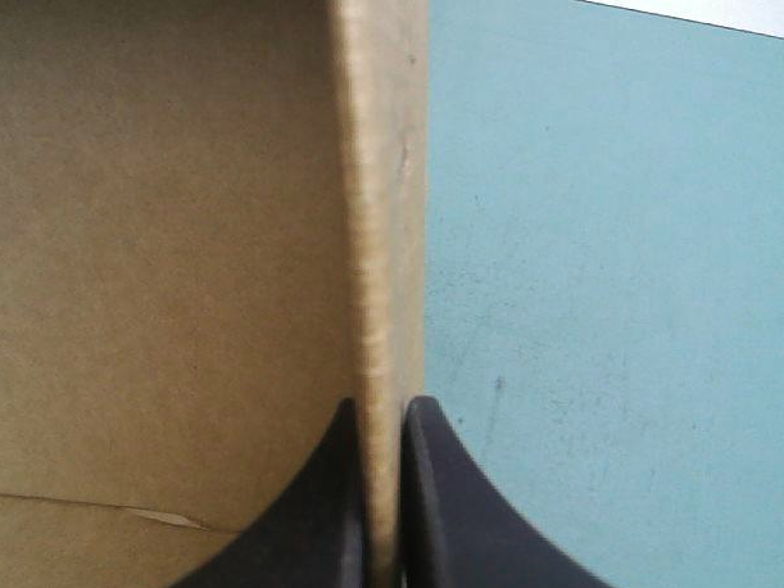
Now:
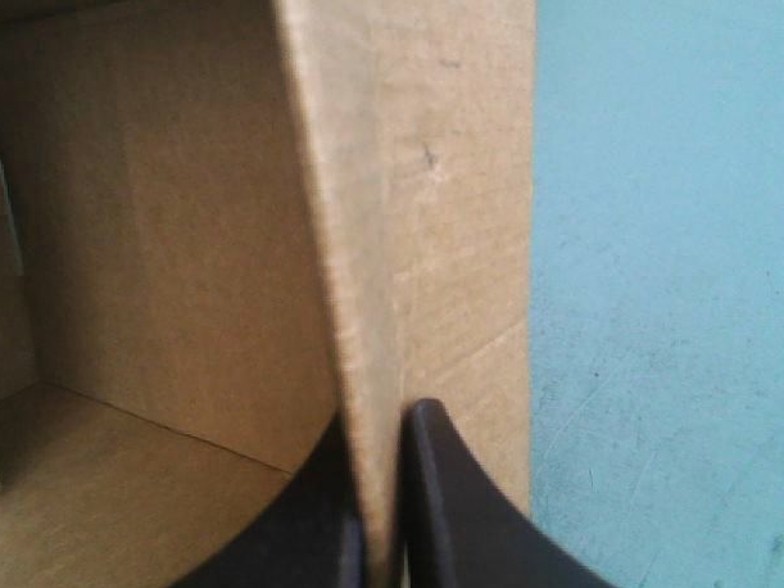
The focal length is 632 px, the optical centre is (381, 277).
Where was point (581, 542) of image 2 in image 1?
hidden
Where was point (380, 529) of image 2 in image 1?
moved
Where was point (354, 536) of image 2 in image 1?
on the gripper
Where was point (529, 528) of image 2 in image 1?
on the gripper
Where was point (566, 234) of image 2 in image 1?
hidden
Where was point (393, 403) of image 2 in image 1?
moved
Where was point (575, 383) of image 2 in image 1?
hidden
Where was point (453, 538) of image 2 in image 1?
on the gripper
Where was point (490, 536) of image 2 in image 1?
on the gripper
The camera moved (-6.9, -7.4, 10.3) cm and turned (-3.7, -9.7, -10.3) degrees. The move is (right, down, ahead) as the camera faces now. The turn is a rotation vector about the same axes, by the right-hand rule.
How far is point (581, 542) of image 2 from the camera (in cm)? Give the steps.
Same point in image 1: hidden, so can't triangulate
Depth ≈ 33.2 cm
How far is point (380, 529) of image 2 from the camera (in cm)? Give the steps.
Same point in image 1: it moved, so can't triangulate
Depth ≈ 8.9 cm
